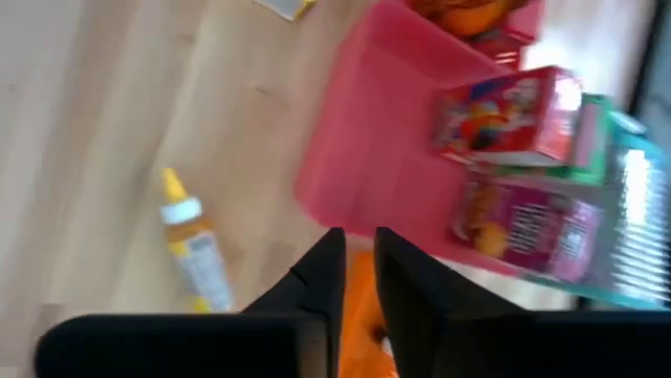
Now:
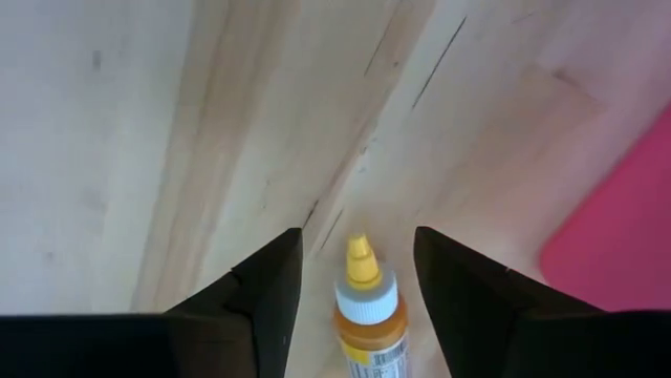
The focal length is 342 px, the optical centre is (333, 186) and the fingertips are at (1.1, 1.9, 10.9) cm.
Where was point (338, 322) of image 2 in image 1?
[163, 229]
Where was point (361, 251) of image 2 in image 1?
[172, 178]
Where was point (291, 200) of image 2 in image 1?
[133, 144]
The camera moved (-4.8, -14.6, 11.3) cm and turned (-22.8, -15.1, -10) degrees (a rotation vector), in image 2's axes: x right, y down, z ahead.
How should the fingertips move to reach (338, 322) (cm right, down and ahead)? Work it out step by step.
Match in image 1: (163, 229)
Lens distortion: small
With the camera's turn undone = (163, 229) rotated by (22.8, 15.1, 10) degrees = (267, 71)
Disparity in y = 71 - 322 = -251 px
Pixels from centre = 71 - 186 = -115 px
Depth = (focal length × move down - pixels from centre × move ahead) / disparity = (342 × (-14.6) - (-115) × 11.3) / (-251) = (-4993.2 - (-1299.5)) / (-251) = -3693.7 / (-251) = 14.7 cm
Right of the camera = (x - centre x) × depth / focal length = (338 - 333) × 14.7 / 342 = 0.2 cm
Down from the camera = (y - centre y) × depth / focal length = (322 - 186) × 14.7 / 342 = 5.8 cm
From the fingertips = (right, down, depth) - fingertips = (0.2, 5.8, 14.7) - (1.1, 1.9, 10.9) = (-0.9, 3.9, 3.8) cm
Between the fingers? no
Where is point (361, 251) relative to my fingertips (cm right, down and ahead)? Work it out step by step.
Match in image 1: (172, 178)
Lens distortion: small
With the camera's turn undone = (172, 178) rotated by (22.8, 15.1, 10) degrees = (278, 18)
Disparity in y = 18 - 251 = -233 px
Pixels from centre = 18 - 186 = -168 px
Depth = (focal length × move down - pixels from centre × move ahead) / disparity = (342 × (-14.6) - (-168) × 11.3) / (-233) = (-4993.2 - (-1898.4)) / (-233) = -3094.8 / (-233) = 13.3 cm
Right of the camera = (x - centre x) × depth / focal length = (361 - 333) × 13.3 / 342 = 1.1 cm
Down from the camera = (y - centre y) × depth / focal length = (251 - 186) × 13.3 / 342 = 2.5 cm
From the fingertips = (right, down, depth) - fingertips = (1.1, 2.5, 13.3) - (1.1, 1.9, 10.9) = (0.0, 0.6, 2.4) cm
Between the fingers? no
